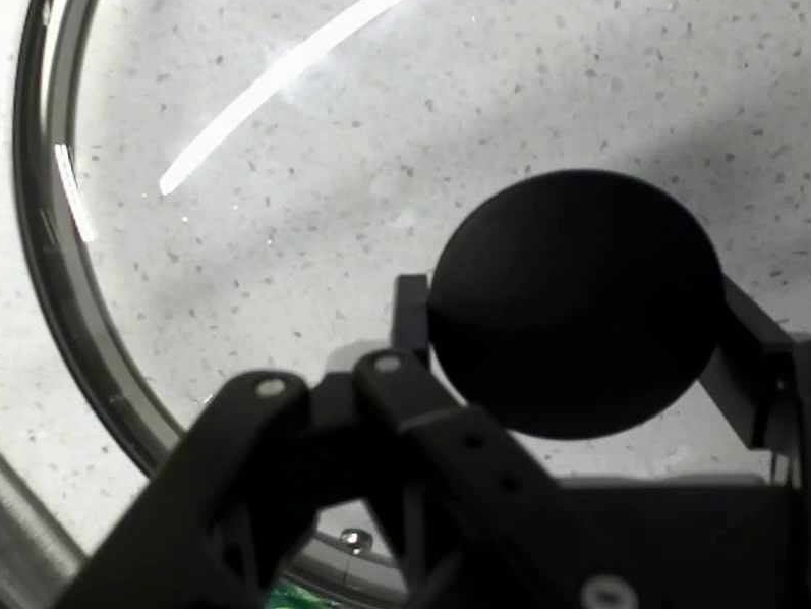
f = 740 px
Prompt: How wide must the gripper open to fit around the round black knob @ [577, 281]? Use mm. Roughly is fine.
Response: About 57 mm.

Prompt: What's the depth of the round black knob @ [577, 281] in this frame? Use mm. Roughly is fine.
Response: About 145 mm.

